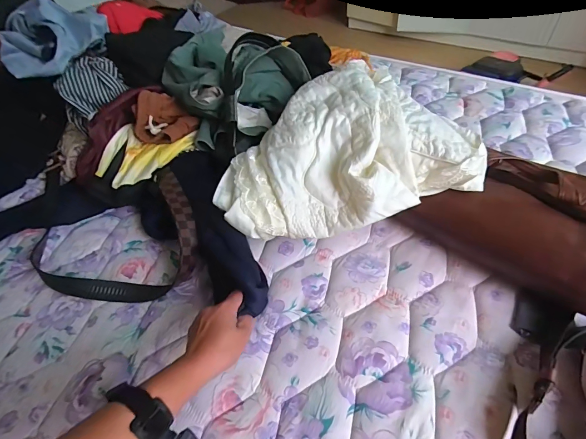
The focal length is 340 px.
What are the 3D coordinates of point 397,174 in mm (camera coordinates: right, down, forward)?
(161, -69, 526)

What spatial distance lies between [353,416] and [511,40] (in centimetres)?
203.4

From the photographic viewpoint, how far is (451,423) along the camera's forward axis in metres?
0.409

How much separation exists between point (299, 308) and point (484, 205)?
31.4cm

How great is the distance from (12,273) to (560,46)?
7.378 ft

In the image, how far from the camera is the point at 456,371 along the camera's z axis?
0.447m

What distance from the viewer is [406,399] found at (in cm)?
42.9

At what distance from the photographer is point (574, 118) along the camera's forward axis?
74.7 centimetres

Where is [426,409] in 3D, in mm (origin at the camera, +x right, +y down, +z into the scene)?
(164, 234, 420)

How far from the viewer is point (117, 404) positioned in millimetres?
325

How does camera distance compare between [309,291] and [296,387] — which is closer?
[296,387]

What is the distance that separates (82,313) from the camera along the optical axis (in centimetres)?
55.3

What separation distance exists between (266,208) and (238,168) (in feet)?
0.308

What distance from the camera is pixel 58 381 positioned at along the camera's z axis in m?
0.486

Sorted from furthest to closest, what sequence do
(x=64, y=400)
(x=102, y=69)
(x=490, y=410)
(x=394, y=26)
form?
1. (x=394, y=26)
2. (x=102, y=69)
3. (x=64, y=400)
4. (x=490, y=410)

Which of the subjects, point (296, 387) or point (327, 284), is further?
point (327, 284)

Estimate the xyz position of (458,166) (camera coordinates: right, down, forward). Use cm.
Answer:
(24.1, -7.7, 49.8)

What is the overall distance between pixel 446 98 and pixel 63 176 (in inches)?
36.49

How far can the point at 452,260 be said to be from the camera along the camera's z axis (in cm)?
55.3

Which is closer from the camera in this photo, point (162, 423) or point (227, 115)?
point (162, 423)

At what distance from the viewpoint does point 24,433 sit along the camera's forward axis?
1.458 ft

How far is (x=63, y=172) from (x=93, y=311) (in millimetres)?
387

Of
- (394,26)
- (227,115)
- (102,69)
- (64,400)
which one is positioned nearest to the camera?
(64,400)
